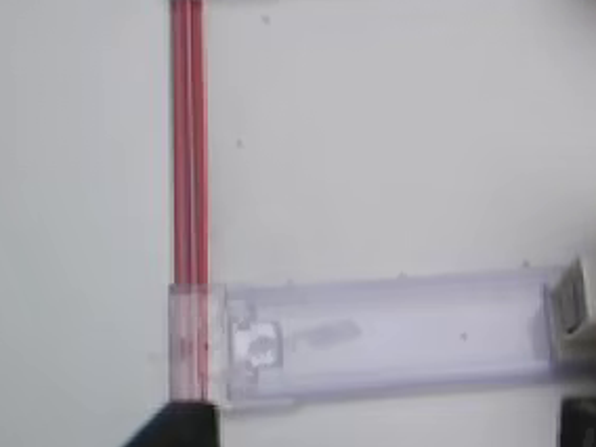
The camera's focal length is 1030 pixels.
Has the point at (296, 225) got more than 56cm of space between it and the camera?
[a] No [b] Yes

[a] No

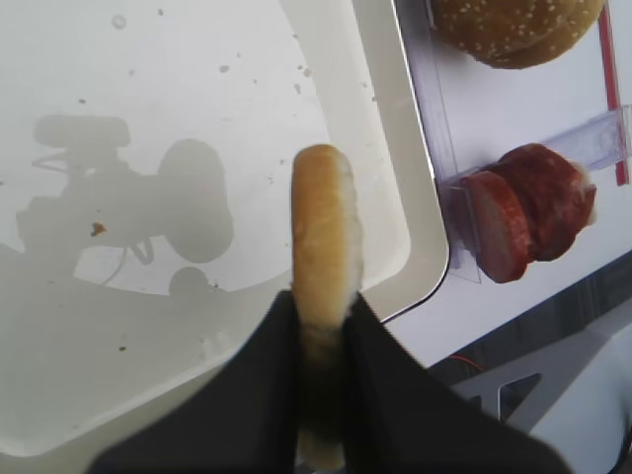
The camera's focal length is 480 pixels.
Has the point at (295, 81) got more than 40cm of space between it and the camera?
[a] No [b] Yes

[a] No

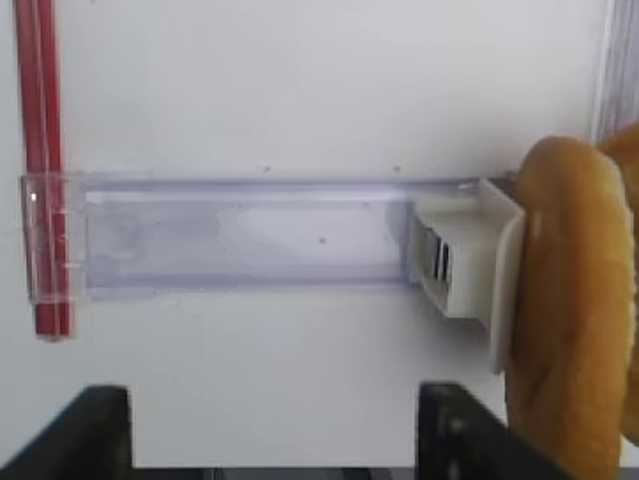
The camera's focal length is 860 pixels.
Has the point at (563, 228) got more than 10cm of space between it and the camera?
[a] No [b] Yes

[b] Yes

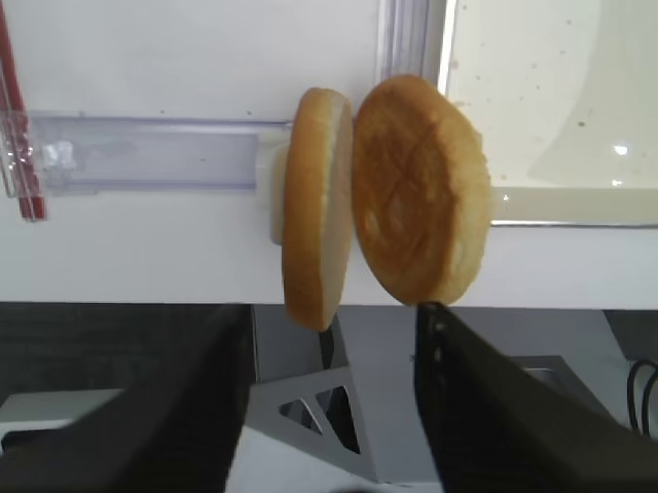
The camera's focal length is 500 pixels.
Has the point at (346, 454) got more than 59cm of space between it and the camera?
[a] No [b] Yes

[a] No

